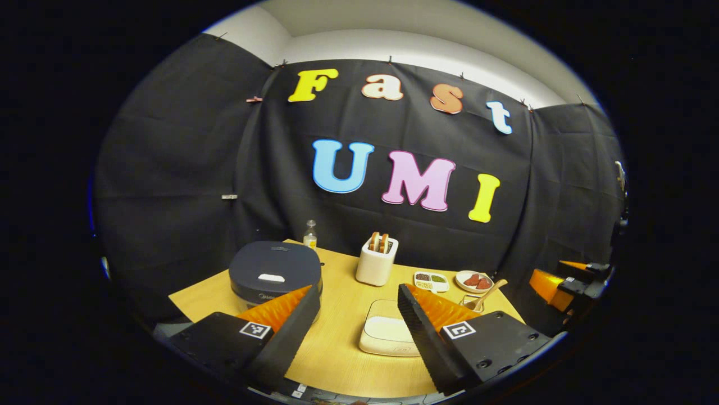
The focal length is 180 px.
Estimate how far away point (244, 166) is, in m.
0.927
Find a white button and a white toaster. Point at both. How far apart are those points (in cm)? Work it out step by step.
White button: pixel (271, 277), depth ≈ 31.1 cm
White toaster: pixel (376, 261), depth ≈ 62.2 cm
Gap across the image ≈ 24.8 cm
Depth gap = 62.2 − 31.1 = 31.1 cm
Straight-line distance = √(gap across the image² + depth gap²) = √(24.8² + 31.1²) = 39.8 cm
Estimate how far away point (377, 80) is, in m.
0.852
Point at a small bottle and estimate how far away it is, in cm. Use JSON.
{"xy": [309, 234], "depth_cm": 80.3}
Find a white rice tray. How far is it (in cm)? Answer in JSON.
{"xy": [386, 335], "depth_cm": 34.7}
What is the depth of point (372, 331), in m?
0.355
